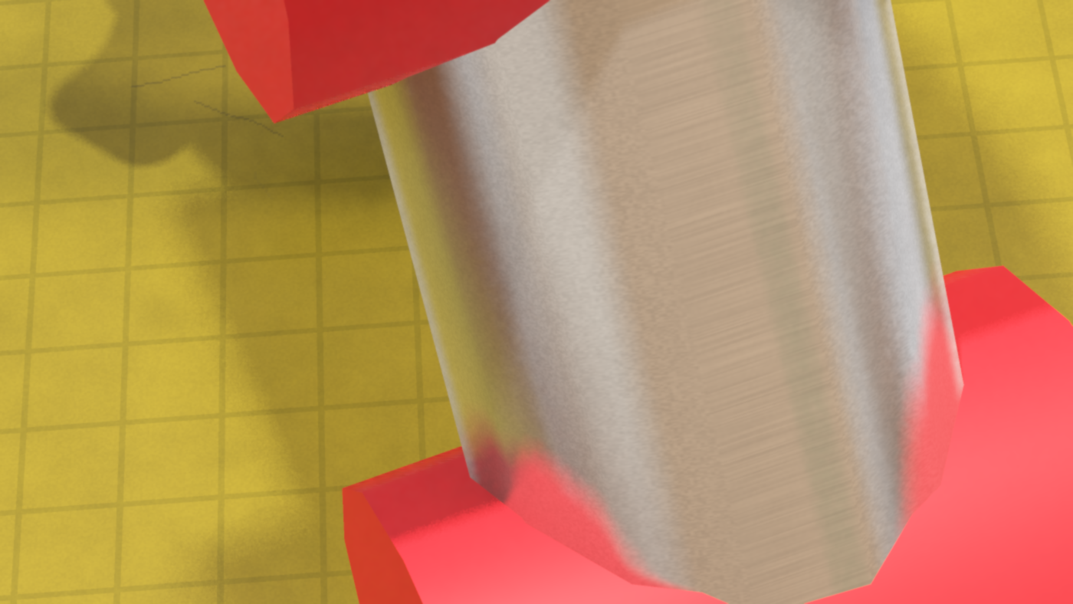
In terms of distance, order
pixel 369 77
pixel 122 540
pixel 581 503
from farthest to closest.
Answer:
pixel 122 540, pixel 581 503, pixel 369 77

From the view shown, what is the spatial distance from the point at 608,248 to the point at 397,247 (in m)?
0.360

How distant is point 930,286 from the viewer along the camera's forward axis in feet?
1.595

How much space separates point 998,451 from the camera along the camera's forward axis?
1.613 ft

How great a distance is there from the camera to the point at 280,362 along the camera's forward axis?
790 mm

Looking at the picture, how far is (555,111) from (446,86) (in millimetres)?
18

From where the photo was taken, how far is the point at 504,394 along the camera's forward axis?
0.476 m

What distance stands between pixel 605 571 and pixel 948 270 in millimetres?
334

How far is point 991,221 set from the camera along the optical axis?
0.807m

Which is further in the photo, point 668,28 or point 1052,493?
point 1052,493

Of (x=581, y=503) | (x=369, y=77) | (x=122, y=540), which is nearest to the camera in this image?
(x=369, y=77)

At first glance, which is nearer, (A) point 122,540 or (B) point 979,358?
(B) point 979,358

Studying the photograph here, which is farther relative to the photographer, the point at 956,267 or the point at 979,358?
the point at 956,267

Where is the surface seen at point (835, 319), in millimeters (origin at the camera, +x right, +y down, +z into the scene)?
(45, 3, 466)

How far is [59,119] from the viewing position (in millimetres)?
845

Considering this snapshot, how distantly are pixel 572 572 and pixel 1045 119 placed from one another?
38.1cm

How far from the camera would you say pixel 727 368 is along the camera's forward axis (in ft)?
1.515

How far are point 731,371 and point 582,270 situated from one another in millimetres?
27

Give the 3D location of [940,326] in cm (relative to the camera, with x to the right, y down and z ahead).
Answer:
(6.4, 0.4, 49.0)

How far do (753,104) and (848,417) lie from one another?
0.054 m

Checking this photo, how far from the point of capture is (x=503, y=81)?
446 mm

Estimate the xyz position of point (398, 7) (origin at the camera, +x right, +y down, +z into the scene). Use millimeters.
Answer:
(-19, -40, 424)

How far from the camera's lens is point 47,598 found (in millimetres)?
748
